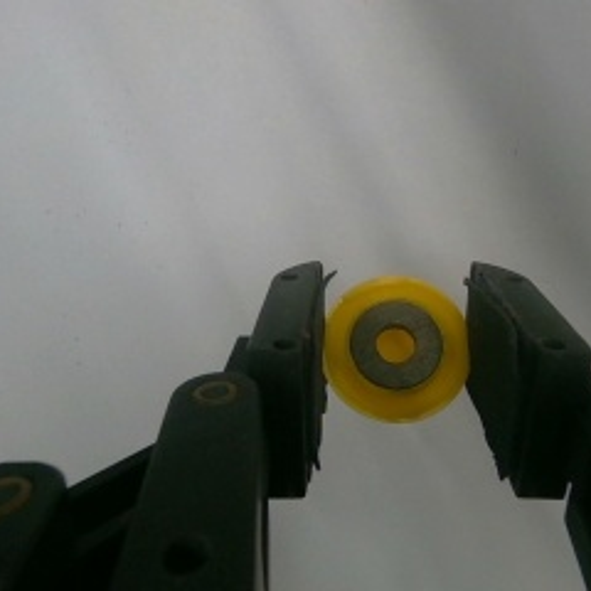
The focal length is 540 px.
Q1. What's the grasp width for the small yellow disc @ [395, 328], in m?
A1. 0.023 m wide.

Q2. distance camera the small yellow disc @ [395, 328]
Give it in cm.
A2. Looks like 8.7 cm.

